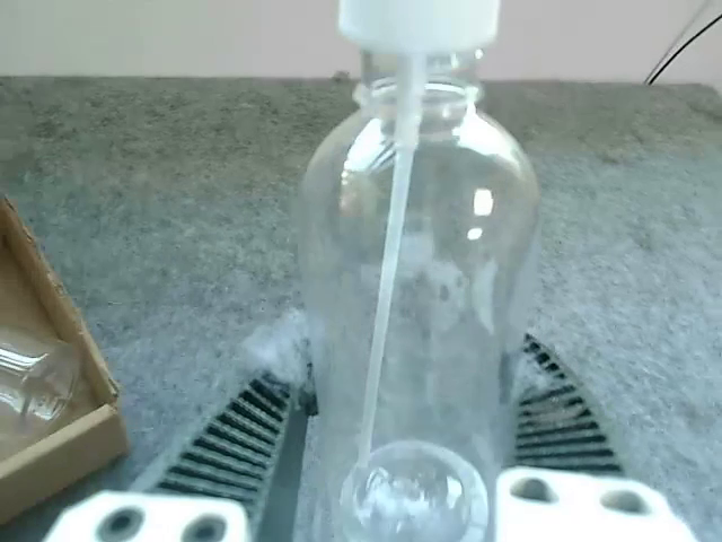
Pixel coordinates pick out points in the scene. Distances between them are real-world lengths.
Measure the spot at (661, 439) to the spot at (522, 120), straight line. 274 mm.
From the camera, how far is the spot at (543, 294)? 314 mm.
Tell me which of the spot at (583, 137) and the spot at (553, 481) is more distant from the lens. The spot at (583, 137).
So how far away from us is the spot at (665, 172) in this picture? 426 mm.
